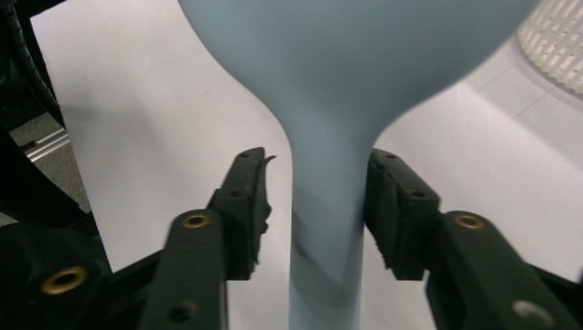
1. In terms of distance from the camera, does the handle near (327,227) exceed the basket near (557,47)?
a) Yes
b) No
b
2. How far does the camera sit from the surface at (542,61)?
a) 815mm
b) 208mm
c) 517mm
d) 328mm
b
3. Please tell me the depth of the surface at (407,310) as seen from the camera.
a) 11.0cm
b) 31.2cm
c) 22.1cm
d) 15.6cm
d
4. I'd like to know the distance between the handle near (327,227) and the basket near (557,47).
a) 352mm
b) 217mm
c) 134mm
b
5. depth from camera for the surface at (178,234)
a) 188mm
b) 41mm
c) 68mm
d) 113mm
c
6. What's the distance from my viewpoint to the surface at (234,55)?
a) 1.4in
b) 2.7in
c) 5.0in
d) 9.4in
b
